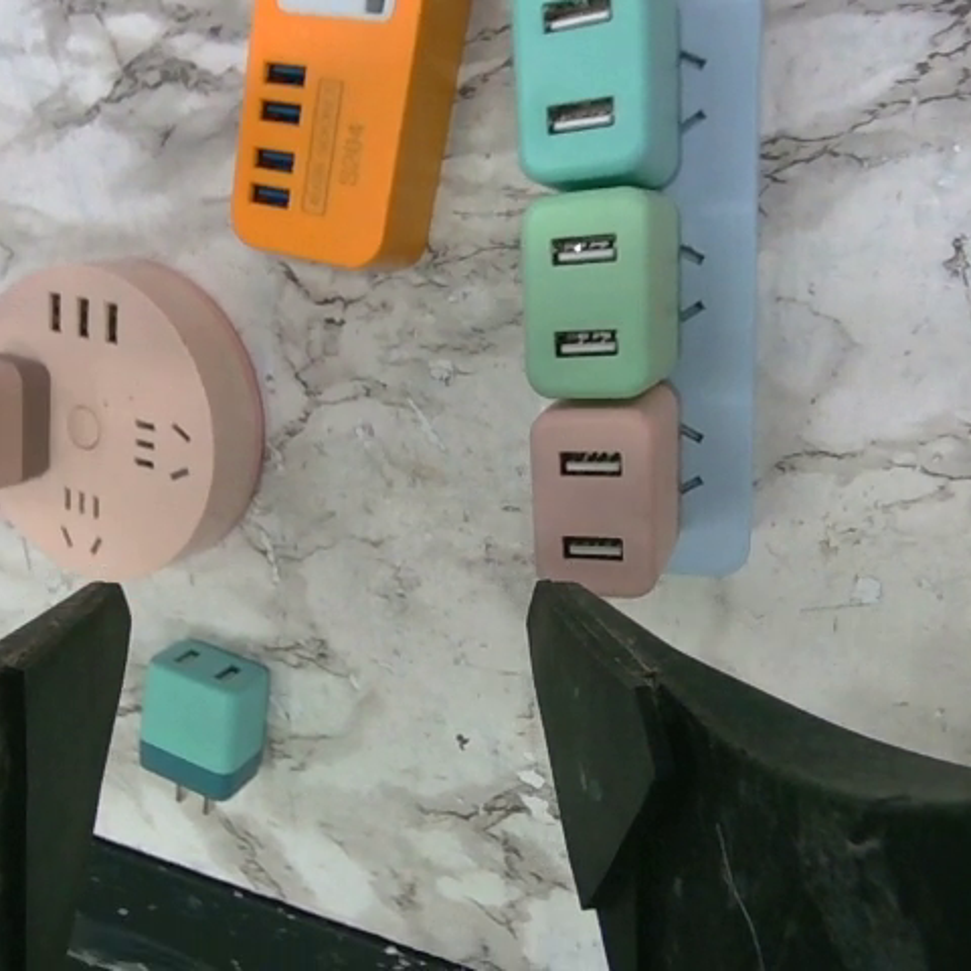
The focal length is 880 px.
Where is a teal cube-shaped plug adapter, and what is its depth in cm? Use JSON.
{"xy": [593, 45], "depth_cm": 15.9}
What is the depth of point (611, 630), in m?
0.116
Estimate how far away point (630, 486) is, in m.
0.175
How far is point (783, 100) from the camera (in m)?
0.211
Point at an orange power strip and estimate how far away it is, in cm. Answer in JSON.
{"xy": [355, 59], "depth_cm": 22.3}
